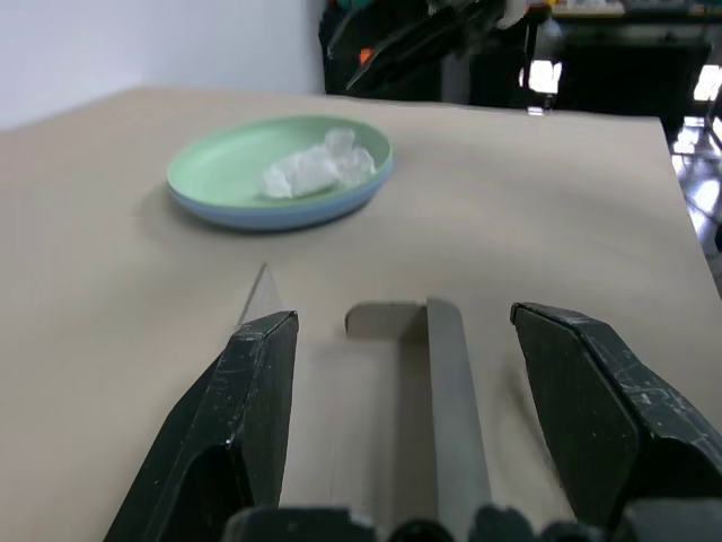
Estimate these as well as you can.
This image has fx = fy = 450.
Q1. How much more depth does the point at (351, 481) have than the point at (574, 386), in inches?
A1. It's 3.3in farther away.

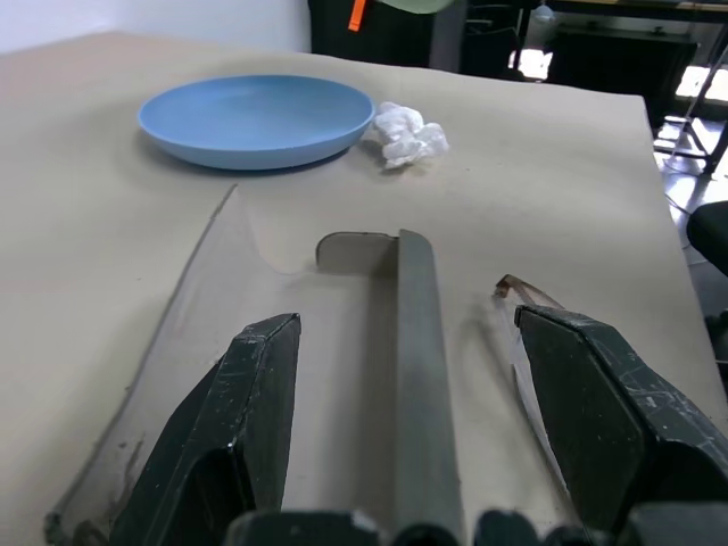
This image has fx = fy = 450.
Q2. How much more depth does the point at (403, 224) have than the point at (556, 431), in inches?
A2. It's 7.1in farther away.

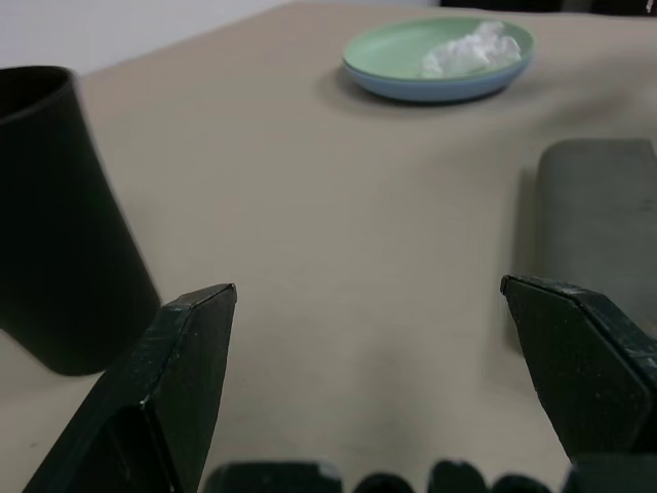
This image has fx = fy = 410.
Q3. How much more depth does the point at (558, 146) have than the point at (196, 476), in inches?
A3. It's 6.7in farther away.

